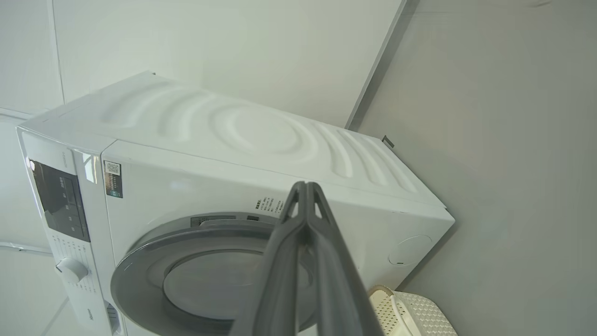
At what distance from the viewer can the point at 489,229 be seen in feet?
1.470

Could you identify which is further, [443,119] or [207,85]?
[207,85]

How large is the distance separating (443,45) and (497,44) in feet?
0.620

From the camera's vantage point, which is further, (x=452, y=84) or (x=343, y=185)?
(x=452, y=84)

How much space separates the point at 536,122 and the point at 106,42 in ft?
3.798

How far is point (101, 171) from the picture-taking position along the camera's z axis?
1.045ft

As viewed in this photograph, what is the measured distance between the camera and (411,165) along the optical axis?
69.4cm

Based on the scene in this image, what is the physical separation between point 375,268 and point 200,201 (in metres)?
0.401

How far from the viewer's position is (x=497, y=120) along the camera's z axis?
0.485m

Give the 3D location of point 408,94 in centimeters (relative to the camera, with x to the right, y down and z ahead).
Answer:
(39.4, -25.0, 79.1)

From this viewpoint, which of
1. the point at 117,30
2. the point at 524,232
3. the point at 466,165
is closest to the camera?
the point at 524,232

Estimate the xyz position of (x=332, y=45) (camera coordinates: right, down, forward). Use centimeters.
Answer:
(13.3, -43.0, 82.0)

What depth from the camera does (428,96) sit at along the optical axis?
699mm

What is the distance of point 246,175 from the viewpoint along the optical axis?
14.95 inches

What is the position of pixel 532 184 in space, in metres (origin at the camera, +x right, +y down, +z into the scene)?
(0.431, 0.034, 0.396)

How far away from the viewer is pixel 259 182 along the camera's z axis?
0.378 m

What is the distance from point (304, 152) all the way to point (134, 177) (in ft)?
1.092

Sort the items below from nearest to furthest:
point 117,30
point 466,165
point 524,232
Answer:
point 524,232 → point 466,165 → point 117,30

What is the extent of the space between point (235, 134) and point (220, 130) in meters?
0.032

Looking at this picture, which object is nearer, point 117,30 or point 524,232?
point 524,232

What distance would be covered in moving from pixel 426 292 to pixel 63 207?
2.424 feet

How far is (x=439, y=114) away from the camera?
64.4 centimetres

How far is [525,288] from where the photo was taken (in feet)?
1.195
